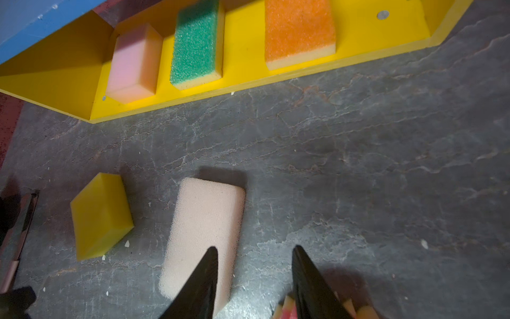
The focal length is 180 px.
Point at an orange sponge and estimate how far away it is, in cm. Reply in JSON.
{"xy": [300, 25], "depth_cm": 18.3}
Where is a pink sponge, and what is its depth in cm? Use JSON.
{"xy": [137, 53], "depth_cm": 26.2}
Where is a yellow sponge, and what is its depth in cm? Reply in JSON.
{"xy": [100, 206], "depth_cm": 23.8}
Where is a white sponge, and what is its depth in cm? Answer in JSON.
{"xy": [206, 224], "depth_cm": 17.8}
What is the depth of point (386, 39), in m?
0.167
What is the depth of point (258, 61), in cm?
21.6
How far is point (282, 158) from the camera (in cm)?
19.2
